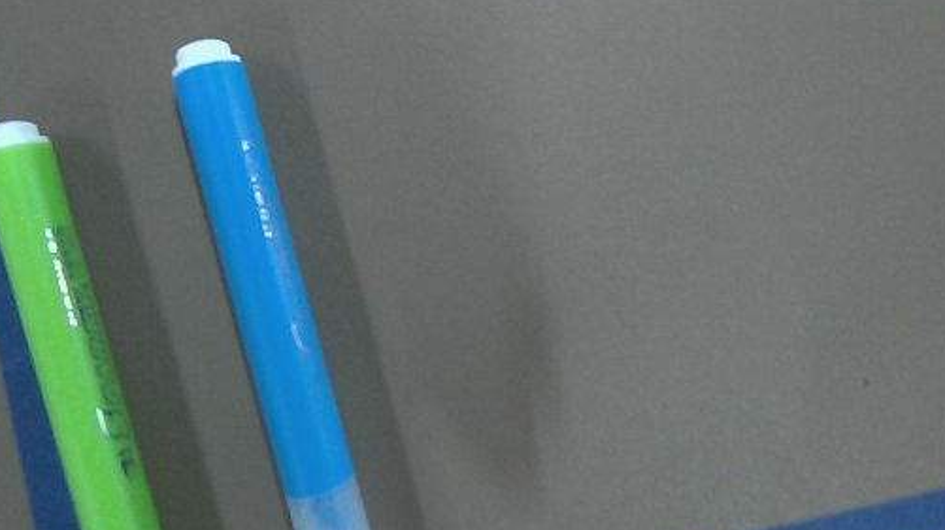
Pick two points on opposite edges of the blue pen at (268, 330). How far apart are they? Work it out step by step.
Real size ~ 1.4 cm
Endpoints: (243, 338), (312, 319)
Size in pixels = sqrt((312 - 243)**2 + (338 - 319)**2) = 72 px
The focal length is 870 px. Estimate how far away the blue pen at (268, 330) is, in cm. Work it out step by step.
Distance = focal length * real size / size in pixels = 870 * 1.4 / 72 = 16.9 cm
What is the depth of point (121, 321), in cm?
18.6
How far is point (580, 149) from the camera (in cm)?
18.8
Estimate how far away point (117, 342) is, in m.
0.186
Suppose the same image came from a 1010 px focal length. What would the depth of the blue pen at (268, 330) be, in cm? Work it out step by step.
Distance = focal length * real size / size in pixels = 1010 * 1.4 / 72 = 19.6 cm
